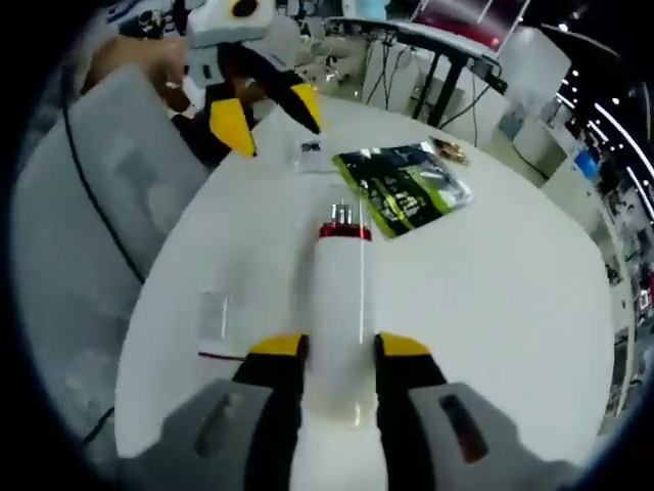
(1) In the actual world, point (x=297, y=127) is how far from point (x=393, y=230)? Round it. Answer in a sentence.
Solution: A string stretched from point (x=297, y=127) to point (x=393, y=230) would measure 20cm.
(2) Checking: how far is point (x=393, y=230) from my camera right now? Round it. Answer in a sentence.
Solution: The camera sees point (x=393, y=230) at a depth of 19cm.
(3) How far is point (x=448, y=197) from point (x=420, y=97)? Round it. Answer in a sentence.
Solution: The Euclidean distance from point (x=448, y=197) to point (x=420, y=97) measures 137cm.
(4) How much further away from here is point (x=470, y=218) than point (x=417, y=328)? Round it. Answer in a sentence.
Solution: Along the viewing axis, point (x=470, y=218) lies beyond point (x=417, y=328) by 7cm.
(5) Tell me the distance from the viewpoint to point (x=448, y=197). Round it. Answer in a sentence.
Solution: Measured from the camera, point (x=448, y=197) is 23cm away.
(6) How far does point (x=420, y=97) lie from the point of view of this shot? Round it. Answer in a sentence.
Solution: Point (x=420, y=97) appears at a camera distance of 115cm.
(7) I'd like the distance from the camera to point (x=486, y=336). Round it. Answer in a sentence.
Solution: The estimated depth of point (x=486, y=336) from the camera is 15cm.
